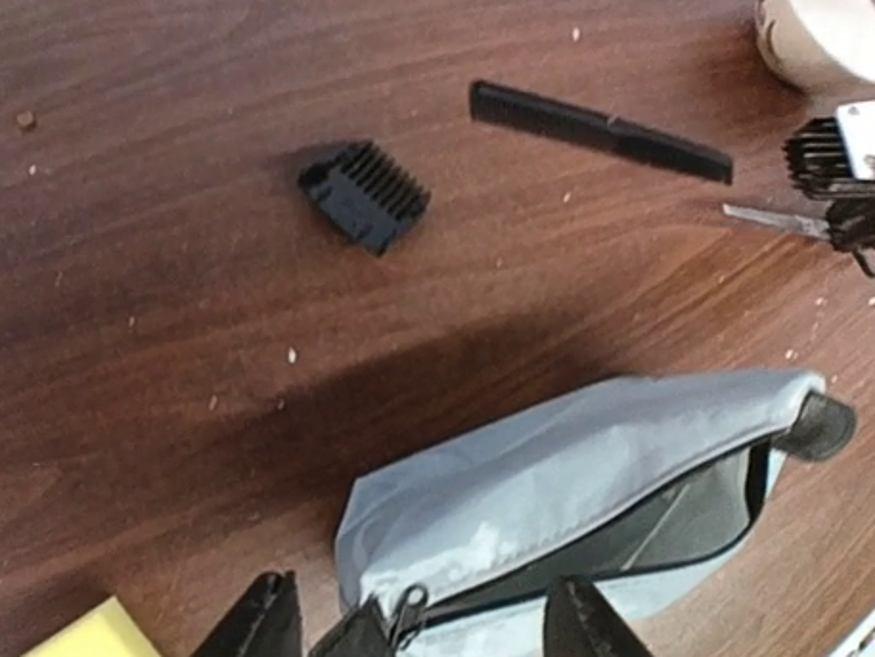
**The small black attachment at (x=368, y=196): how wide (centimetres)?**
4.9 centimetres.

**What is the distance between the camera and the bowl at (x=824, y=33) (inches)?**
13.5 inches.

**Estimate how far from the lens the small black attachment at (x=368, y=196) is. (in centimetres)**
29.1 centimetres.

